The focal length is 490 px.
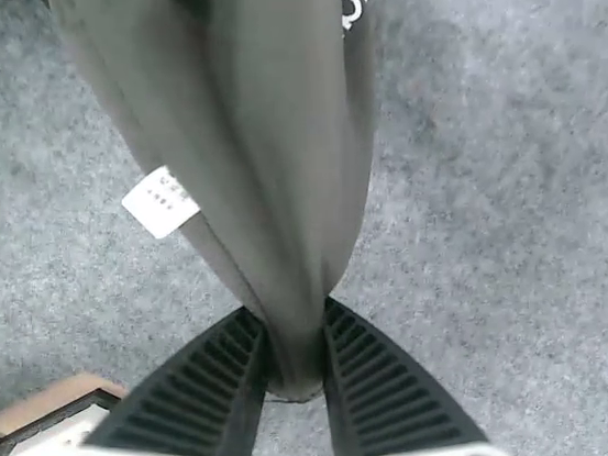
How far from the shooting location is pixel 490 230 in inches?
10.39

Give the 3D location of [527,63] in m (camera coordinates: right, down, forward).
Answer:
(0.113, -0.083, 0.244)

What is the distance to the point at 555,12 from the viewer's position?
240 mm

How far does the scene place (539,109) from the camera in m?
0.25

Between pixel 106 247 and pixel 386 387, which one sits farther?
pixel 106 247

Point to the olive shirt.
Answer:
(257, 135)

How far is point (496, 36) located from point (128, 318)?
0.23 m

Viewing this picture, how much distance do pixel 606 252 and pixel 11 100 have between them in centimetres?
31.4

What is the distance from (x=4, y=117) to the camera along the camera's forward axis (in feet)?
0.77

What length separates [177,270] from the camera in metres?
0.26

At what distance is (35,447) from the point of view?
0.846 feet

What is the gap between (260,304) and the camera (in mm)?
130

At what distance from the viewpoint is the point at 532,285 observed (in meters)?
0.27

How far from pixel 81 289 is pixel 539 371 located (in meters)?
0.26

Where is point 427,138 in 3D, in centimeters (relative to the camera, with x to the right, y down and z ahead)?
(6.3, -4.6, 25.0)

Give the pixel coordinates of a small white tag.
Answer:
(159, 201)

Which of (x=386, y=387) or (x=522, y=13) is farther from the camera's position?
(x=522, y=13)

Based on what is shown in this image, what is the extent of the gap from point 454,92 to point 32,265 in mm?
225
